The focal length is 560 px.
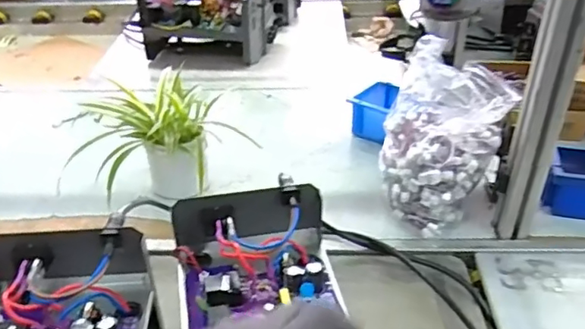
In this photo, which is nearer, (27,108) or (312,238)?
(312,238)

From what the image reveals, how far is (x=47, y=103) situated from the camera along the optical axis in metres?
1.11

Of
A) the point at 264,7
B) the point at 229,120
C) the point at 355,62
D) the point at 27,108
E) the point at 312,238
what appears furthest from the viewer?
the point at 355,62

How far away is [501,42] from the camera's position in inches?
52.61

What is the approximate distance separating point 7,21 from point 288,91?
3.499 ft

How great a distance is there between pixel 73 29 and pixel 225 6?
0.62 meters

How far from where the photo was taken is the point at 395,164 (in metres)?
0.78

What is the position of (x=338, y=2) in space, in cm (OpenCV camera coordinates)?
(13.5, -47.9, 168.4)

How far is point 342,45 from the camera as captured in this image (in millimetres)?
1483

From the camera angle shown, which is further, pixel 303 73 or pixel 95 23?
pixel 95 23

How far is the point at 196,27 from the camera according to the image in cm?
130.7

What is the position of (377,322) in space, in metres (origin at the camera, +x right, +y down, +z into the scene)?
(0.100, 0.187, 0.649)

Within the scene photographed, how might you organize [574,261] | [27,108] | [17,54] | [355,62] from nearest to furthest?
[574,261] → [27,108] → [355,62] → [17,54]

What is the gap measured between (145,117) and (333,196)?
31.0 centimetres

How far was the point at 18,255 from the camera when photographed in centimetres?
49.8

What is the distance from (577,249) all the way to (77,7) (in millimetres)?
1562

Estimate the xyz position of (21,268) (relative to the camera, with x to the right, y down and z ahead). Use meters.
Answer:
(-0.236, 0.091, 0.476)

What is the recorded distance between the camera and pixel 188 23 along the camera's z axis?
4.251 feet

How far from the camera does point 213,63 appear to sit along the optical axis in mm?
1311

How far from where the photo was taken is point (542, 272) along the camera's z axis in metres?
0.72

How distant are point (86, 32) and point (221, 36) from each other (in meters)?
0.59

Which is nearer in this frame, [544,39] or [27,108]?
[544,39]

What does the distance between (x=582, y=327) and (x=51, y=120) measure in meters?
0.97
